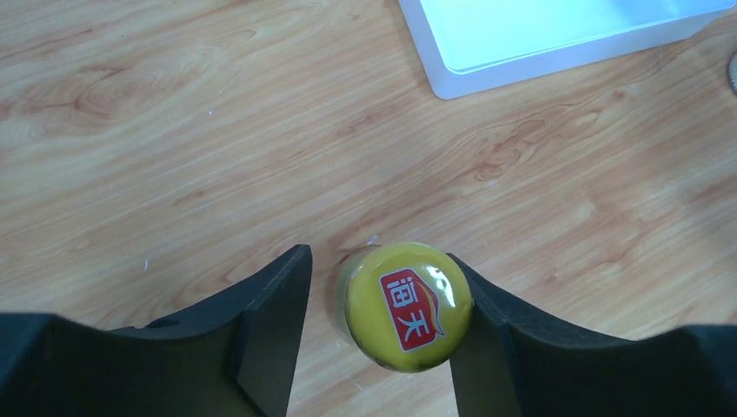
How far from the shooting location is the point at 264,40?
314mm

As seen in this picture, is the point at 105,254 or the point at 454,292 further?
the point at 105,254

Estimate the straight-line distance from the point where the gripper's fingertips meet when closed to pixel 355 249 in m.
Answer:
0.136

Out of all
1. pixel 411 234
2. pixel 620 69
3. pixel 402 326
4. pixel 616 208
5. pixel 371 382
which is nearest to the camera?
pixel 402 326

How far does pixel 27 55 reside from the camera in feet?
0.962

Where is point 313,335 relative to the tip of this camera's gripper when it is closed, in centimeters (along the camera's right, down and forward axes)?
(-4.4, 7.0, 11.9)

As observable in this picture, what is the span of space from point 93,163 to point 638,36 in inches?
17.78

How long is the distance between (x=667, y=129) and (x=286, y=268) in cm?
37.0

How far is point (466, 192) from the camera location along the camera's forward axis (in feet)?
0.989

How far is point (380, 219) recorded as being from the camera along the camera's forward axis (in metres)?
0.291

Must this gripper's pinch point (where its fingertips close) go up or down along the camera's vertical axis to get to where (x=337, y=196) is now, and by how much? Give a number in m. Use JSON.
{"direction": "up", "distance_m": 0.031}

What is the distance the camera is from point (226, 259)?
0.274 m

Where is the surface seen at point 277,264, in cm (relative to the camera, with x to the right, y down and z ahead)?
(-3.2, 1.7, 12.5)

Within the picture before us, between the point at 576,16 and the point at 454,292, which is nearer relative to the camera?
the point at 454,292

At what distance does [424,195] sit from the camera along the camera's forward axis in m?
0.298

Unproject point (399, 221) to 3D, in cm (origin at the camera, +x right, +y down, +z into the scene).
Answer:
(1.9, 0.7, 29.2)

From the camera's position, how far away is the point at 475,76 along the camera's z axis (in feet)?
0.951

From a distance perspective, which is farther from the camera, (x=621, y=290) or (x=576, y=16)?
(x=576, y=16)

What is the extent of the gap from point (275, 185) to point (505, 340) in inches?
9.53

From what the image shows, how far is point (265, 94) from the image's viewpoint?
304mm

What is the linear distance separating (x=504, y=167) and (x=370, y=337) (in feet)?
0.810

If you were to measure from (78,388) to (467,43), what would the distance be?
1.154 feet

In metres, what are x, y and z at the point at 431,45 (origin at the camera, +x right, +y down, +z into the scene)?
(0.044, -0.131, 0.292)

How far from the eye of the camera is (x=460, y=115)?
1.035ft

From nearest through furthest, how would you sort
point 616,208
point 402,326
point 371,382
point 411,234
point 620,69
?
point 402,326
point 371,382
point 411,234
point 616,208
point 620,69

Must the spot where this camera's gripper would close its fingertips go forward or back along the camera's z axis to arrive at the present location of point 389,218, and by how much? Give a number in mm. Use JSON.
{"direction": "forward", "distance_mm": 142}

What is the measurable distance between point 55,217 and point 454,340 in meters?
0.308
